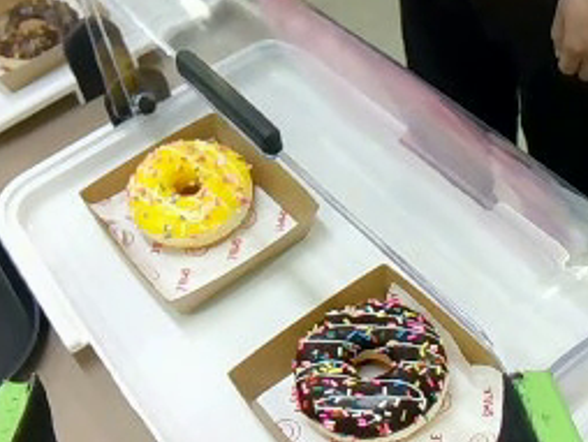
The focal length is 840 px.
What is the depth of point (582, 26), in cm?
64.3
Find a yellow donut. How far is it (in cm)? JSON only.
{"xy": [193, 183], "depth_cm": 63.1}
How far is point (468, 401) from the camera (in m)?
0.484
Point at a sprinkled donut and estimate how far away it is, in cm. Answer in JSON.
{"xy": [362, 408], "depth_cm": 48.2}
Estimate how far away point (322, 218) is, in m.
0.625
